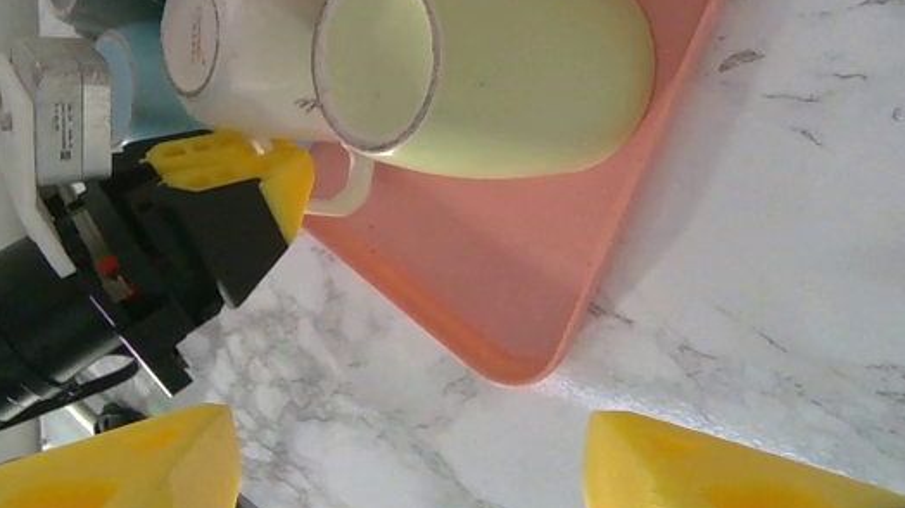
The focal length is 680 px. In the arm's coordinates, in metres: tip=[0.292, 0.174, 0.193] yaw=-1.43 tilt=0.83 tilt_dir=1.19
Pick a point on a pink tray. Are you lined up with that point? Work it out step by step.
Pink tray: at (494, 263)
Spot straight below the gripper: (790, 265)
Error right in the image ~ -0.120 m
Error up in the image ~ -0.013 m
Image right, in the arm's axes = (cos(yaw), sin(yaw)) = (cos(-1.43), sin(-1.43)) = (0.140, -0.990)
Image up, in the arm's axes = (-sin(yaw), cos(yaw)) = (0.990, 0.140)
Move = error right * image right + error up * image up = -0.120 * (0.140, -0.990) + (-0.013) * (0.990, 0.140) = (-0.030, 0.117) m
New position = tip + move = (0.292, 0.174) + (-0.030, 0.117) = (0.262, 0.291) m
Distance to move = sqrt((-0.030)**2 + 0.117**2) = 0.121 m
Lined up (within 0.02 m)? 0.121 >= 0.02, so no
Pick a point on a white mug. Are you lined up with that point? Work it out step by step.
White mug: at (240, 12)
Spot straight below the gripper: (790, 265)
Error right in the image ~ -0.146 m
Error up in the image ~ 0.086 m
Image right, in the arm's axes = (cos(yaw), sin(yaw)) = (cos(-1.43), sin(-1.43)) = (0.140, -0.990)
Image up, in the arm's axes = (-sin(yaw), cos(yaw)) = (0.990, 0.140)
Move = error right * image right + error up * image up = -0.146 * (0.140, -0.990) + 0.086 * (0.990, 0.140) = (0.065, 0.157) m
New position = tip + move = (0.292, 0.174) + (0.065, 0.157) = (0.357, 0.331) m
Distance to move = sqrt(0.065**2 + 0.157**2) = 0.170 m
Lined up (within 0.02 m)? 0.170 >= 0.02, so no
